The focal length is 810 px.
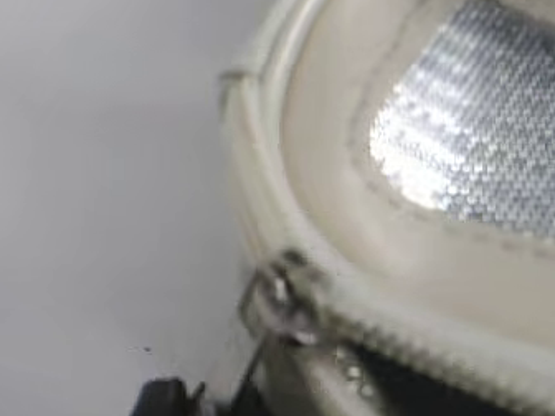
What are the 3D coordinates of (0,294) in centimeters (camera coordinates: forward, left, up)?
(23.9, 8.4, -2.6)

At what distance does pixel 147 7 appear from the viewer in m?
0.309

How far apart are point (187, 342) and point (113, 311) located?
25 mm

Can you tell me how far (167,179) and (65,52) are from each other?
73 mm

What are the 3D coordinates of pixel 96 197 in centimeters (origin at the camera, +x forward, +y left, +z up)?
(26.0, 5.9, 0.4)

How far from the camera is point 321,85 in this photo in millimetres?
109

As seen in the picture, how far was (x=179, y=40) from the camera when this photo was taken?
0.299m

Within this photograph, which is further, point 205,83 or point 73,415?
point 205,83

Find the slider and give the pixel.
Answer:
[278,301]

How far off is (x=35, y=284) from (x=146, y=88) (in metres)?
0.084

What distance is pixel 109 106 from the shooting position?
281 millimetres

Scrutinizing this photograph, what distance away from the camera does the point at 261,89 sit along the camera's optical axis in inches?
4.09

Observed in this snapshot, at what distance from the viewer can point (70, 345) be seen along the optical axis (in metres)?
0.230

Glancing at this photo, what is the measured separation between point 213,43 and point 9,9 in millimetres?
84

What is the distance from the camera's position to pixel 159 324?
0.768ft

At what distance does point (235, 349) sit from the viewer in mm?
231
